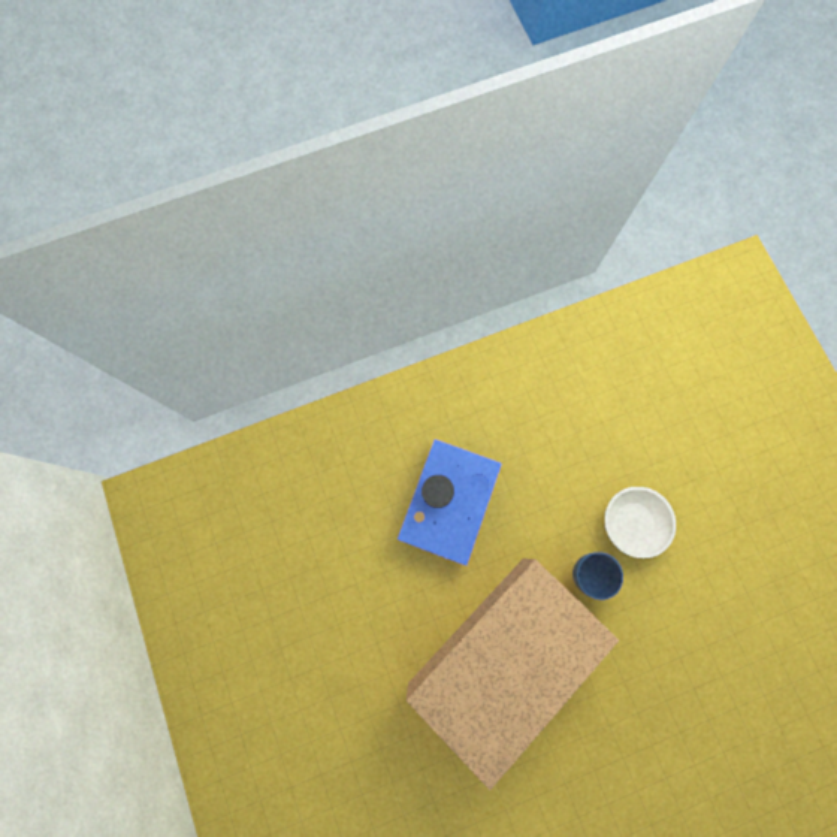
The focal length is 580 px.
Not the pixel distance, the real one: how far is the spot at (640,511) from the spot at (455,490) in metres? 0.302 m
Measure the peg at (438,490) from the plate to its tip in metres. 0.018 m
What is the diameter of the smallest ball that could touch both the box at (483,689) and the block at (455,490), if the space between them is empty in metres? 0.058 m
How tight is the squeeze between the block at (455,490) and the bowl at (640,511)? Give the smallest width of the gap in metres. 0.178 m
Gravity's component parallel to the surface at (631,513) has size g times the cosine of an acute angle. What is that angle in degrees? 90 deg
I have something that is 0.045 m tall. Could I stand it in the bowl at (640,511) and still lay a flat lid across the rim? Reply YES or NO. NO
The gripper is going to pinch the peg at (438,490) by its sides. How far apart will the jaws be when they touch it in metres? 0.051 m
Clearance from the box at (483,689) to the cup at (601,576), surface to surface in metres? 0.022 m
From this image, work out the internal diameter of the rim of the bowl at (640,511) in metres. 0.101 m
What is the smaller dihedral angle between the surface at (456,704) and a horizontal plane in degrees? 0 deg
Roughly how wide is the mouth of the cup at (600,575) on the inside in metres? 0.064 m
